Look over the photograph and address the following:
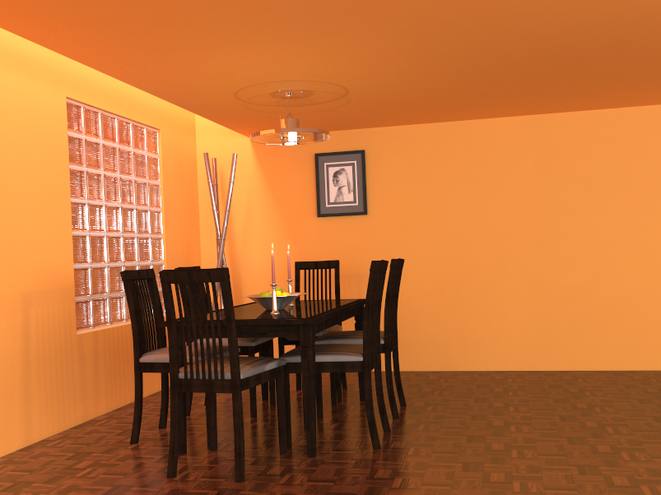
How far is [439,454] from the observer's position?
117 inches

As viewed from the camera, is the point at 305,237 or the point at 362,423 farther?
the point at 305,237

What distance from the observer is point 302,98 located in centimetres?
409

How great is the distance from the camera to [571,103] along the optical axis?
455 cm

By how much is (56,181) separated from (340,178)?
6.85 feet

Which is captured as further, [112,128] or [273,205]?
[273,205]

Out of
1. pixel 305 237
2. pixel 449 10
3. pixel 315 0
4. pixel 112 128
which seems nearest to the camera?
pixel 315 0

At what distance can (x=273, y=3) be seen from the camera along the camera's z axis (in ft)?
8.40

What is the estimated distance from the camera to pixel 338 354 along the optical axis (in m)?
3.11

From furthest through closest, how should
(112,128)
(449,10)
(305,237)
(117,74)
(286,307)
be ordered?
(305,237)
(112,128)
(286,307)
(117,74)
(449,10)

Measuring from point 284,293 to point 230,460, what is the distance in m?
0.88

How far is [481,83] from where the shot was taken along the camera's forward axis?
3.91 m

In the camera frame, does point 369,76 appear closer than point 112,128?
Yes

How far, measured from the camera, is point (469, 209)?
4.99 meters

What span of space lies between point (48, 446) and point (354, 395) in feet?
5.62

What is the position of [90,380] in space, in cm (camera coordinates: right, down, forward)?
(-129, 72, 391)

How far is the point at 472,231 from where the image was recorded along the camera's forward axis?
4.99 meters

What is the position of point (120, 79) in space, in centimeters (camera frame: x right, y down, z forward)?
(-100, -81, 351)

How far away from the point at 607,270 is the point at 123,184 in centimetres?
313

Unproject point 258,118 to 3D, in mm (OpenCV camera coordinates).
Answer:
(-453, -814, 4637)

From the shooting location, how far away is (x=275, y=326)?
302 cm

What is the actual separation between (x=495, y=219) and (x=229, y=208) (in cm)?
183

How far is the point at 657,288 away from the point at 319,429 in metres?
2.57
